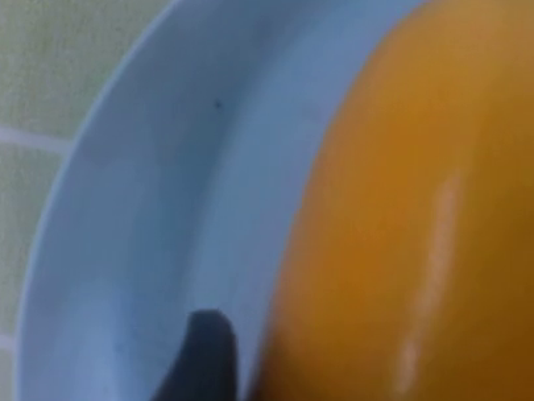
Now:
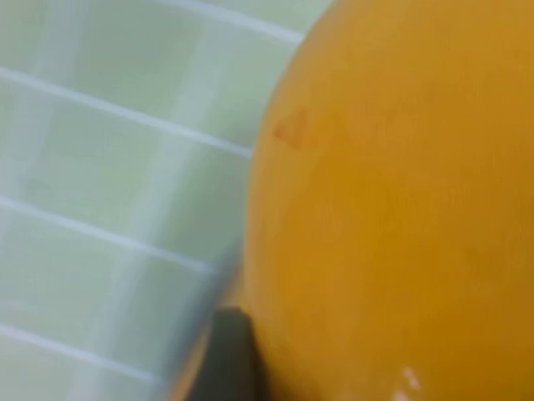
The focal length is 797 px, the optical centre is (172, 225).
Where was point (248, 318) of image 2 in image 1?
on the gripper
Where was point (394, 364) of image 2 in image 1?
moved
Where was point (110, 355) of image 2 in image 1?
out of view
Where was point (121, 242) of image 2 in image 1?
out of view
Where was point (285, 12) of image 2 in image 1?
out of view
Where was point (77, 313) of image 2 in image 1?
out of view
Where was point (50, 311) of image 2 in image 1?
out of view
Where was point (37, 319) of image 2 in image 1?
out of view
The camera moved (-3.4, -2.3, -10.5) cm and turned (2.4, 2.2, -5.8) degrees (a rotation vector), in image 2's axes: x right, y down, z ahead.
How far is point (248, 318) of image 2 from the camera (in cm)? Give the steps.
In image 1: it moves with the camera, so can't triangulate
Estimated depth ≈ 11.0 cm
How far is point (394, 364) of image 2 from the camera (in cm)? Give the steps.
In image 1: it moved, so can't triangulate
Estimated depth ≈ 7.6 cm
